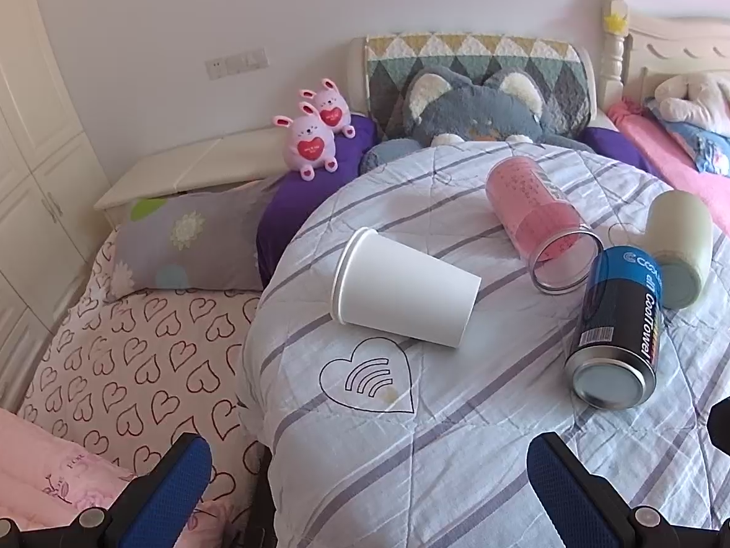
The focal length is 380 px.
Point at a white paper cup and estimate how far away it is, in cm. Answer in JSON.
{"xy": [406, 296], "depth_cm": 25.3}
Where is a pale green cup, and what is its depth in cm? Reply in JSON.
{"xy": [679, 247], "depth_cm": 23.6}
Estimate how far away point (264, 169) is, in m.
1.102
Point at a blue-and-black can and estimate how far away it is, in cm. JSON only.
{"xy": [620, 327], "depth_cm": 19.8}
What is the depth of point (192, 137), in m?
1.399
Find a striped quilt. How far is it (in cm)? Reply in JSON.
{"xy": [437, 477], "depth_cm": 21.7}
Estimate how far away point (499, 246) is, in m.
0.345
